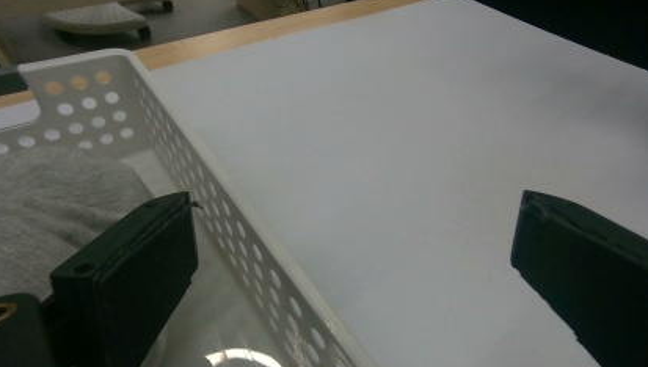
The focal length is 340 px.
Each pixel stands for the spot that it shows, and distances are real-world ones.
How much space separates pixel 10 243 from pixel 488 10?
0.686 metres

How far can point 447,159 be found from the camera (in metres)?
0.313

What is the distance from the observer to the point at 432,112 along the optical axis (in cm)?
36.2

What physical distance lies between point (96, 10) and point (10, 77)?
6.167ft

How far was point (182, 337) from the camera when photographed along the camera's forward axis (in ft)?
0.627

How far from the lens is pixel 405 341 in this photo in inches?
7.85

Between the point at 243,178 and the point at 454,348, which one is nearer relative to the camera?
the point at 454,348

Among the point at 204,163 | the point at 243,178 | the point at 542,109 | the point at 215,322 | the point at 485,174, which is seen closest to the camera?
the point at 204,163

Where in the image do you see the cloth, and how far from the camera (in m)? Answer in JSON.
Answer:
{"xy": [55, 188], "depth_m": 0.144}

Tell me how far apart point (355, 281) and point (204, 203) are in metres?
0.107

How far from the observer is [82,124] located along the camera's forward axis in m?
0.246

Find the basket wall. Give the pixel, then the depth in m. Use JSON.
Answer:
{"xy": [251, 259], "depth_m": 0.165}

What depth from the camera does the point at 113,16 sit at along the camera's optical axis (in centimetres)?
161.9

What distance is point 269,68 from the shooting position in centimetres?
39.7

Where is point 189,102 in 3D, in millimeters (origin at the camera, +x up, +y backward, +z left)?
(82, -343, 136)

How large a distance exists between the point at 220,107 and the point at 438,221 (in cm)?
23.2

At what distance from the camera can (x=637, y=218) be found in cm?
28.0

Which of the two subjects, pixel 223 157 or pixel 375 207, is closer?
pixel 375 207

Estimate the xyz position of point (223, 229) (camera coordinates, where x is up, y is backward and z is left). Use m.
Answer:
(-0.026, -0.188, 0.055)
